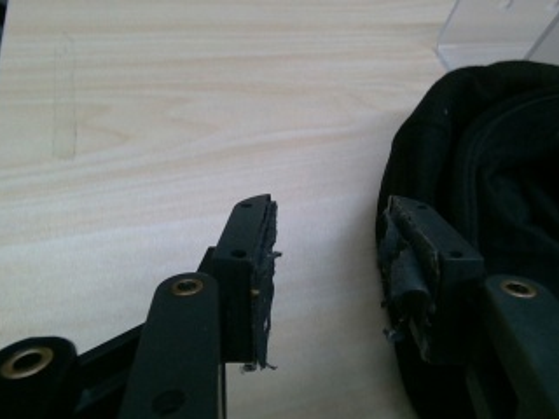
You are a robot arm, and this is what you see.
Which is closer: the surface at 89,102, the cap at 540,201?
=> the cap at 540,201
Estimate the camera's range to the surface at 290,376.
=> 5.7in
Depth reading at the surface at 397,81?
=> 9.4in
Please report the distance between the lens and the surface at 430,44.
=> 10.4in
